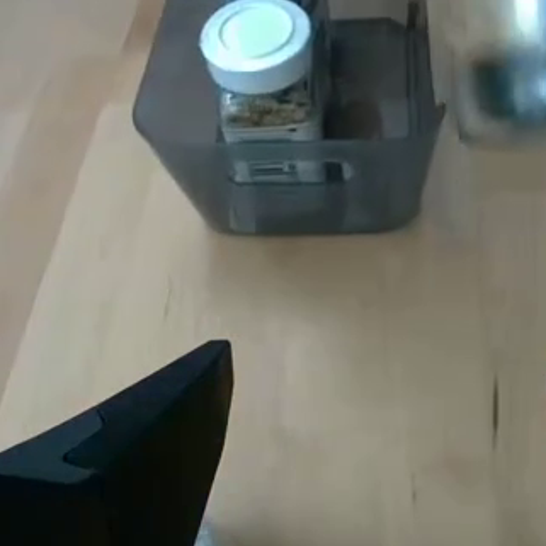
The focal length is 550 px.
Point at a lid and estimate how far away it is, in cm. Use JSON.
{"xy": [257, 33], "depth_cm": 21.7}
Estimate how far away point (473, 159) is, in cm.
31.9
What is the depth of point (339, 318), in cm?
27.7
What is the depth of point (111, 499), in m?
0.06
